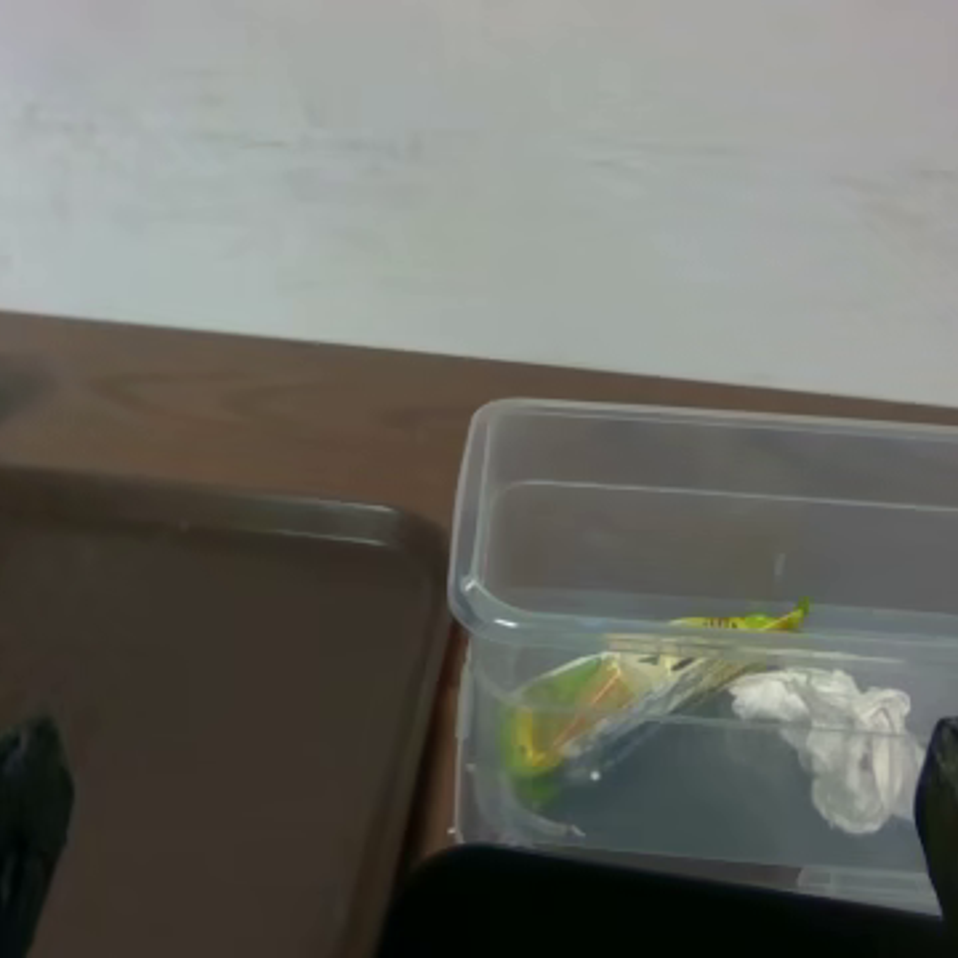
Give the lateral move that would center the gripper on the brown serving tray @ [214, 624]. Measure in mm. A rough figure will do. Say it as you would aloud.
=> Left: one hundred sixteen millimetres
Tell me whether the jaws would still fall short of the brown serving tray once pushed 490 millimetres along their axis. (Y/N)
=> N
